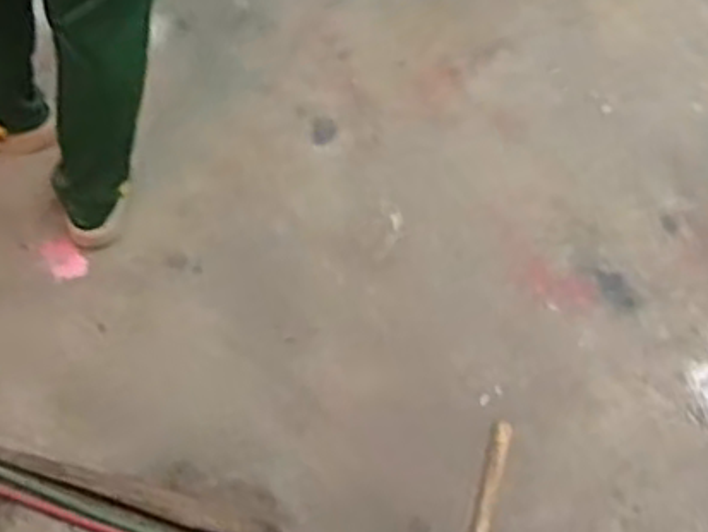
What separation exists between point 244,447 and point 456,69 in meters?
0.813

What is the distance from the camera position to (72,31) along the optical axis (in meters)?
1.359

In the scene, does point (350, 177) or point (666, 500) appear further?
point (350, 177)

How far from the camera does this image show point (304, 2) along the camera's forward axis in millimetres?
1945

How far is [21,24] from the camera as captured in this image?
1.437 metres

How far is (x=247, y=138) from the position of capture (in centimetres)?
179.1

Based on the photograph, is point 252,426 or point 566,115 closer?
point 252,426

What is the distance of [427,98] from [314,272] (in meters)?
0.422

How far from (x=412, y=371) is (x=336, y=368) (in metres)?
0.118

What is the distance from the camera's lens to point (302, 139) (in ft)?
5.901

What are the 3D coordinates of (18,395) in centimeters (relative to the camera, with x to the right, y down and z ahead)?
(-51.1, 19.7, 150.8)

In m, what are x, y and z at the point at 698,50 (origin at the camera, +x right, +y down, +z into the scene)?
(0.636, -0.401, 1.972)

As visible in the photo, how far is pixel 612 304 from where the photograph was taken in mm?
1699

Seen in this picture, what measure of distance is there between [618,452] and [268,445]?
1.719ft

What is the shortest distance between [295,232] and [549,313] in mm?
428

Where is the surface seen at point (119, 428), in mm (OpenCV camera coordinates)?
(-353, 244, 1506)

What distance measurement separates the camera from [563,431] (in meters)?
1.588

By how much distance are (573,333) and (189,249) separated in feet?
2.069

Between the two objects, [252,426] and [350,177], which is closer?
[252,426]

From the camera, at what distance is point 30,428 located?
4.872 ft

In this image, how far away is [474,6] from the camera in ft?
6.455
